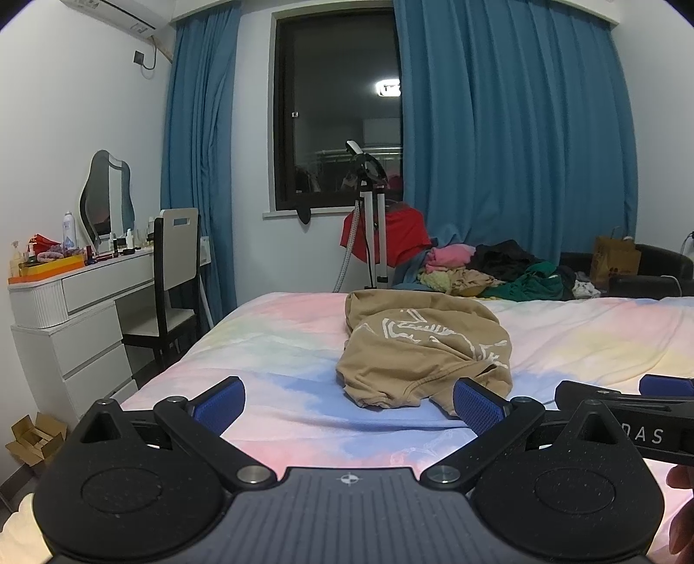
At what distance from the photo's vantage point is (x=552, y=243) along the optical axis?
1593 mm

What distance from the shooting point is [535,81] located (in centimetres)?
133.0

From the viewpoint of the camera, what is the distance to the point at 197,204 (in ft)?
5.809

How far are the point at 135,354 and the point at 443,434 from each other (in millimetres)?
1767

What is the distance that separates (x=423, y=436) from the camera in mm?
350

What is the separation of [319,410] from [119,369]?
1.106m

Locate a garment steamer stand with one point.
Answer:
(373,226)

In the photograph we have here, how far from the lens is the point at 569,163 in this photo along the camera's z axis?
144.7cm

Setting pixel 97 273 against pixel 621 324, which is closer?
pixel 621 324

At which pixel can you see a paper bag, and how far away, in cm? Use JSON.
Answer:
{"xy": [616, 260], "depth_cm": 131.1}

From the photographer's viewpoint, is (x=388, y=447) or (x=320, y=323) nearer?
(x=388, y=447)

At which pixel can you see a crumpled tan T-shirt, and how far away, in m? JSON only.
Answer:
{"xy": [417, 347], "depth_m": 0.447}

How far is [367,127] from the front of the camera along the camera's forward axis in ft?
5.777

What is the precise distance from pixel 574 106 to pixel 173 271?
237.9 centimetres

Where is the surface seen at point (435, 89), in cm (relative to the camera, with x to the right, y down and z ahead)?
(46.1, -113.6, 142.5)

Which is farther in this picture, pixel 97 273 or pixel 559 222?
pixel 559 222

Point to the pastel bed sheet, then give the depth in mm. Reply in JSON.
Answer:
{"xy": [278, 347], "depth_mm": 568}

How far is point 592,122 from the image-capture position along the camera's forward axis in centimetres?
132.3

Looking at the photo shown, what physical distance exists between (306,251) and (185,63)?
1565 millimetres

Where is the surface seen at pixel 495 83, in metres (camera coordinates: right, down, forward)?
(0.822, -1.226, 1.386)

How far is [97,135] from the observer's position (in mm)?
1108

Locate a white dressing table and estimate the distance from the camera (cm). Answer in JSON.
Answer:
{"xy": [74, 295], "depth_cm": 82.3}
